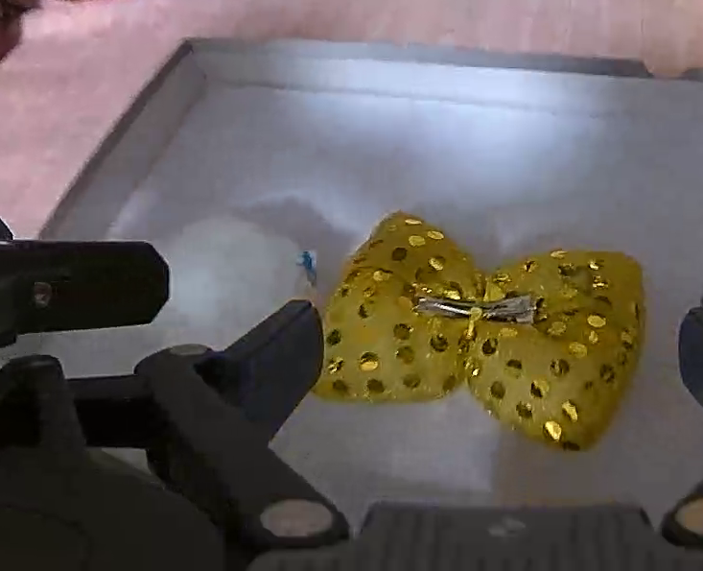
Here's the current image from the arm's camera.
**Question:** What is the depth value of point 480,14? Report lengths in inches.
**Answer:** 15.0

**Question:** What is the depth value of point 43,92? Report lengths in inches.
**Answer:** 17.6

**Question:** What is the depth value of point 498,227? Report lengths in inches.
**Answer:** 11.4

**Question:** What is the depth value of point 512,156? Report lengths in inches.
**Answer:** 12.2

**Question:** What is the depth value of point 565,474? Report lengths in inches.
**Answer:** 8.8

